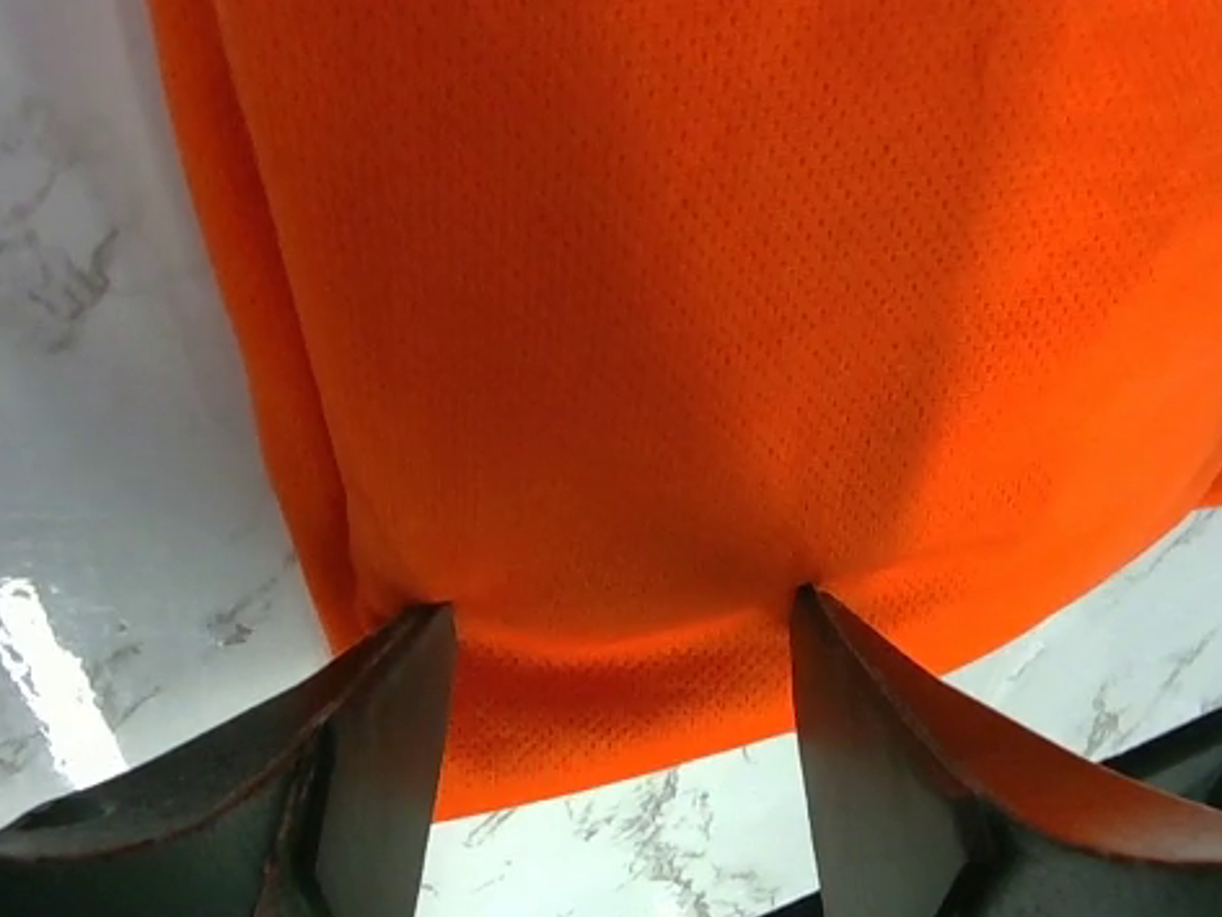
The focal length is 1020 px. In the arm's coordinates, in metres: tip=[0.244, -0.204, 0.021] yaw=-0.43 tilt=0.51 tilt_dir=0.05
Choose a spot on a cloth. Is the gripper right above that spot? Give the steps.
Cloth: pixel (705, 242)
Going straight down, the gripper lands at: (613, 620)
Offset right in the image ≈ 0.012 m
Offset up in the image ≈ 0.057 m
Image right, in the arm's axes = (cos(yaw), sin(yaw)) = (cos(-0.43), sin(-0.43)) = (0.909, -0.417)
Image up, in the arm's axes = (-sin(yaw), cos(yaw)) = (0.417, 0.909)
Move = offset right × image right + offset up × image up = 0.012 × (0.909, -0.417) + 0.057 × (0.417, 0.909) = (0.035, 0.047) m
Goal = tip + move = (0.244, -0.204) + (0.035, 0.047) = (0.279, -0.157) m
Distance to move = √(0.035² + 0.047²) = 0.059 m
Lined up (within 0.02 m)? 0.059 ≥ 0.02, so no
